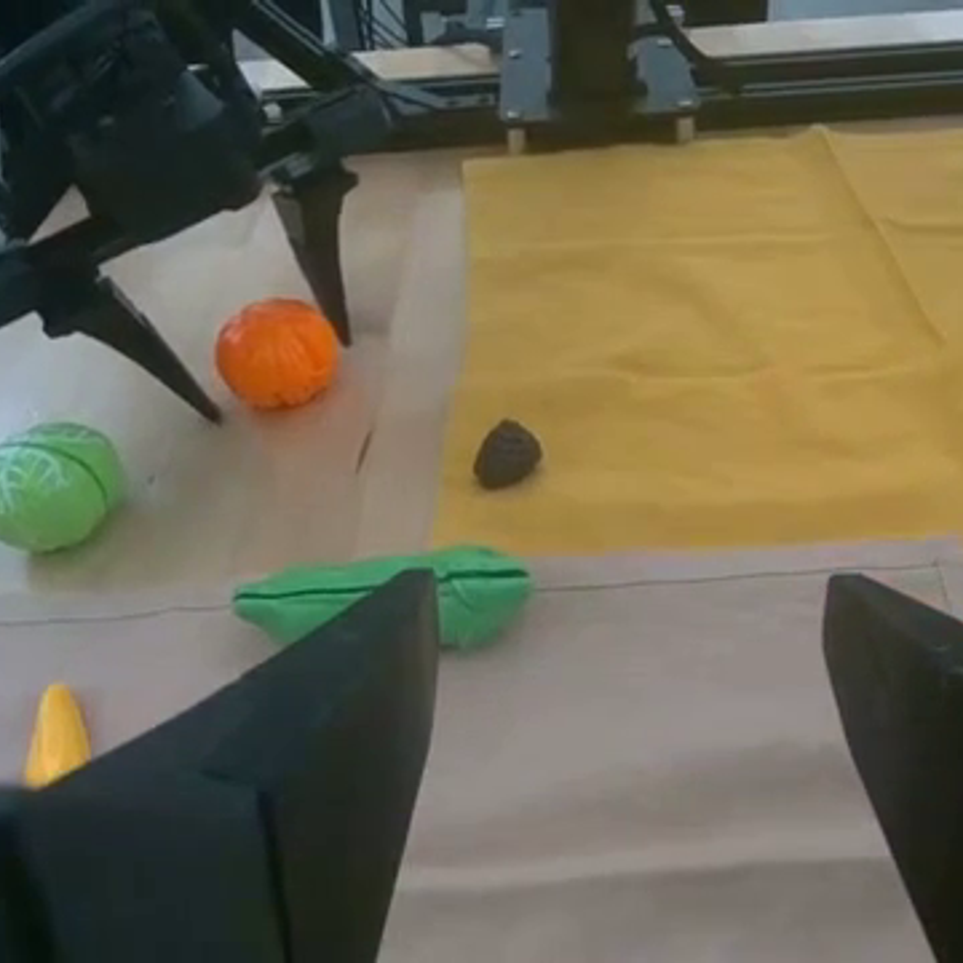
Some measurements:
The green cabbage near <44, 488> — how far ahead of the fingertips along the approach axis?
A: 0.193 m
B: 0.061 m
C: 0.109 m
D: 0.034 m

A: 0.193 m

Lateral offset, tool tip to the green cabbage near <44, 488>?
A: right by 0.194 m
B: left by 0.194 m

B: left by 0.194 m

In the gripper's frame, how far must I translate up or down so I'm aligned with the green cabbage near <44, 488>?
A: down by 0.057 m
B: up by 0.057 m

A: down by 0.057 m

